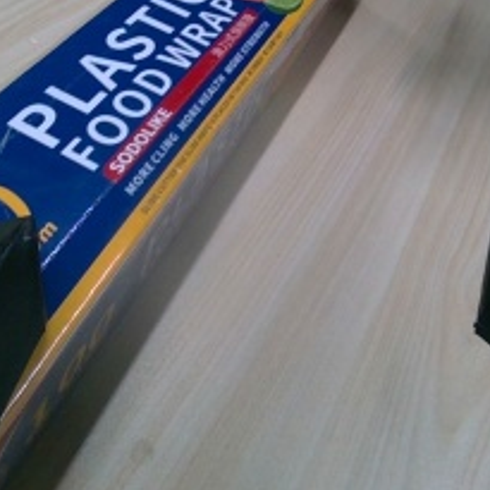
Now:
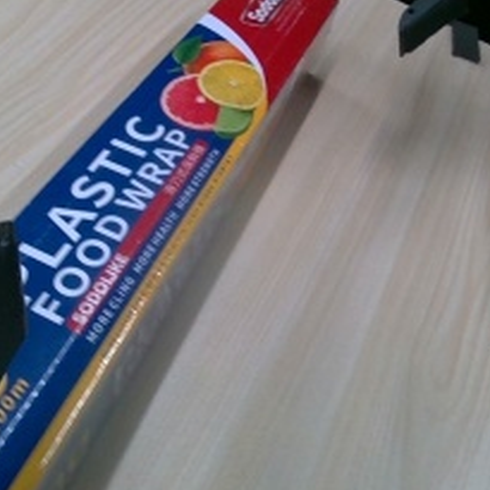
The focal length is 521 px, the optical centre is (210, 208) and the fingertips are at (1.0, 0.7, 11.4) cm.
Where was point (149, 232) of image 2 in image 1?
[195, 91]
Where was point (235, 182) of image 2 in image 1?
[275, 74]
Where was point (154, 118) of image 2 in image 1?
out of view
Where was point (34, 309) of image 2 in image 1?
[65, 153]
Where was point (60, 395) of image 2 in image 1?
[98, 243]
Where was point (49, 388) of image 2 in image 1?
[83, 233]
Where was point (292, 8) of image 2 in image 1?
out of view
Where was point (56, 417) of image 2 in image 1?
[90, 269]
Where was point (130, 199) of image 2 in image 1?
[173, 56]
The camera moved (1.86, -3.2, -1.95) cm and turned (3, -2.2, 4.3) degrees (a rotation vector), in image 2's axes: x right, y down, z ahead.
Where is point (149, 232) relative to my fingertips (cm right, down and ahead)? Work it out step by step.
In image 1: (195, 91)
Lens distortion: small
Corrected for the turn = (195, 91) rotated by (-3, 2.2, -4.3) degrees = (207, 120)
Disparity in y = 120 - 232 = -112 px
Pixels from centre = 120 - 208 = -88 px
Depth = (focal length * move down - pixels from centre * move ahead) / disparity = (521 * (-3.2) - (-88) * (-1.95)) / (-112) = (-1667.2 - 171.6) / (-112) = -1838.8 / (-112) = 16.4 cm
Right of the camera = (x - centre x) * depth / focal length = (149 - 210) * 16.4 / 521 = -1.9 cm
Down from the camera = (y - centre y) * depth / focal length = (232 - 208) * 16.4 / 521 = 0.8 cm
Offset = (right, down, depth) - fingertips = (-1.9, 0.8, 16.4) - (1.0, 0.7, 11.4) = (-2.9, 0.1, 5.0) cm
Would the fingertips close on that exact spot? no
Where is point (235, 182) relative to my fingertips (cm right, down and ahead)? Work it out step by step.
In image 1: (275, 74)
Lens distortion: small
Corrected for the turn = (275, 74) rotated by (-3, 2.2, -4.3) degrees = (285, 97)
Disparity in y = 97 - 182 = -85 px
Pixels from centre = 97 - 208 = -111 px
Depth = (focal length * move down - pixels from centre * move ahead) / disparity = (521 * (-3.2) - (-111) * (-1.95)) / (-85) = (-1667.2 - 216.45) / (-85) = -1883.65 / (-85) = 22.2 cm
Right of the camera = (x - centre x) * depth / focal length = (235 - 210) * 22.2 / 521 = 1.1 cm
Down from the camera = (y - centre y) * depth / focal length = (182 - 208) * 22.2 / 521 = -1.1 cm
Offset = (right, down, depth) - fingertips = (1.1, -1.1, 22.2) - (1.0, 0.7, 11.4) = (0.1, -1.8, 10.8) cm
Would the fingertips close on that exact spot? no
